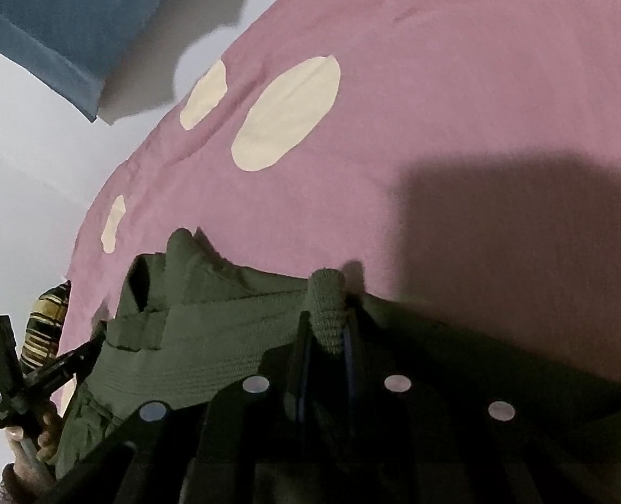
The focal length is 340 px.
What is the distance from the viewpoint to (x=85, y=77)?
47.8 cm

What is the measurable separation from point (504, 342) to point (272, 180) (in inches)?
5.92

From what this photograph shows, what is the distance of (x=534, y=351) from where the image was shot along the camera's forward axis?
0.072 metres

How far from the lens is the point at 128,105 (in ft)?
2.218

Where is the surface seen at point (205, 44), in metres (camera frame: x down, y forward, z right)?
(-0.398, 0.539, -0.209)

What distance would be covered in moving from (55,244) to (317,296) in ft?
4.334

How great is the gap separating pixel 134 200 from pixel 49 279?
0.943 metres

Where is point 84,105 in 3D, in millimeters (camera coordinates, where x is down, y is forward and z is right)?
(-328, 594, -529)

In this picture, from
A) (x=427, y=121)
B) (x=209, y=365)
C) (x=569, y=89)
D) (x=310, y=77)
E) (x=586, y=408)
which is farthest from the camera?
(x=310, y=77)

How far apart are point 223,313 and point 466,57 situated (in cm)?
16.6

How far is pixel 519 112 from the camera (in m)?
0.096

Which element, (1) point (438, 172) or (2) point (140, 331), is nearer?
(1) point (438, 172)

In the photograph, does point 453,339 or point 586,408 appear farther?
point 453,339

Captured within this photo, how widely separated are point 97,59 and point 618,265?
2.295 feet

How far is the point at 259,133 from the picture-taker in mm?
223

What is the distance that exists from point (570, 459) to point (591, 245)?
57 millimetres

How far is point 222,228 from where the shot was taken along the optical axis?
0.694 ft

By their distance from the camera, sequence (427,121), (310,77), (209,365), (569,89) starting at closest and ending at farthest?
(569,89), (427,121), (209,365), (310,77)

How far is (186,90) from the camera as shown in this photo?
2.106 ft

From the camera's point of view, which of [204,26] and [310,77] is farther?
[204,26]

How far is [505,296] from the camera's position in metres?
0.083

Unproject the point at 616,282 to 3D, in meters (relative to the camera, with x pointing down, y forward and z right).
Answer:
(0.009, 0.060, 0.079)

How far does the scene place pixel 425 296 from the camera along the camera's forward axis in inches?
4.00
